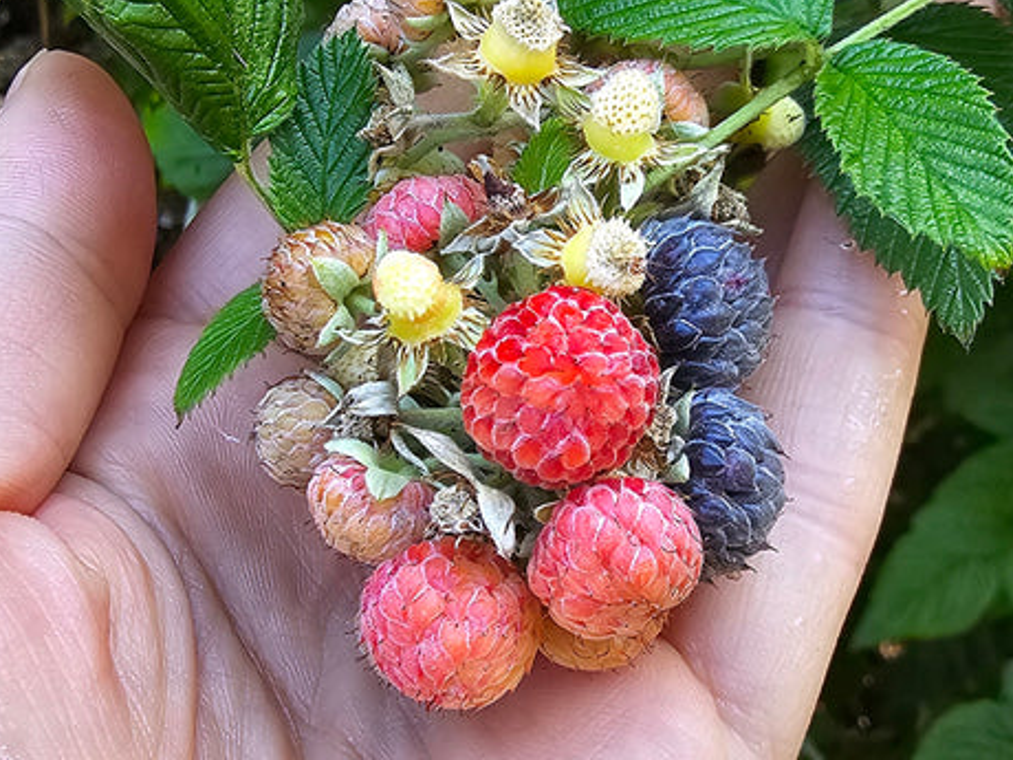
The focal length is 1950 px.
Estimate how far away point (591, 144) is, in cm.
15.7
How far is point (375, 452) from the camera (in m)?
0.15
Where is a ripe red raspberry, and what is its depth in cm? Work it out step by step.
Location: (560, 388)
Edges: (498, 461), (622, 311)
Apparent size = √((622 - 498)² + (461 - 311)²) = 195 px
Physical size ≈ 1.5 cm
Depth = focal length · physical size / apparent size = 1950 · 1.5 / 195 = 15.0 cm
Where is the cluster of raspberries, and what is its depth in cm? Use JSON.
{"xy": [520, 382], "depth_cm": 14.6}
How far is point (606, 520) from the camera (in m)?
0.15
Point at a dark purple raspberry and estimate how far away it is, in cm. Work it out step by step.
Location: (732, 479)
Edges: (725, 391), (736, 569)
Apparent size = √((736 - 725)² + (569 - 391)²) = 178 px
Physical size ≈ 1.4 cm
Depth = focal length · physical size / apparent size = 1950 · 1.4 / 178 = 15.3 cm
